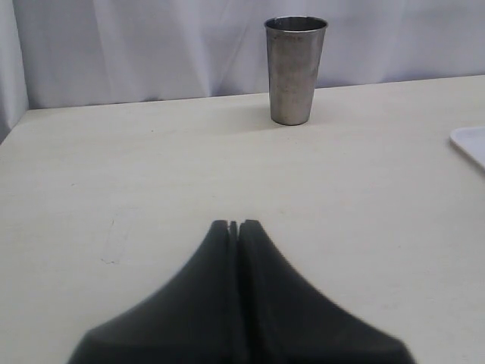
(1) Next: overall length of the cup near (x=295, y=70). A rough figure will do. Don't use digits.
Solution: one hundred fifty-nine millimetres
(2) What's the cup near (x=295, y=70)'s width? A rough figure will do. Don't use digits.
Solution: seventy-two millimetres
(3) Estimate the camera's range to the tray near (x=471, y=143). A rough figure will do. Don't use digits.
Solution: five hundred twelve millimetres
